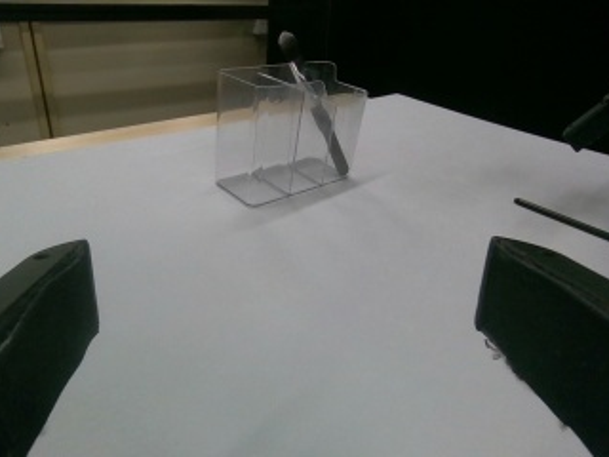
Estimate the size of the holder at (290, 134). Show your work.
Real size ≈ 11.4 cm
Opposite edges: (291, 69), (291, 195)
Size in the image = 195 - 69 = 126 px
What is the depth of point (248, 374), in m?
0.208
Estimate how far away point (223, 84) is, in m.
0.330
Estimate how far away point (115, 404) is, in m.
0.190
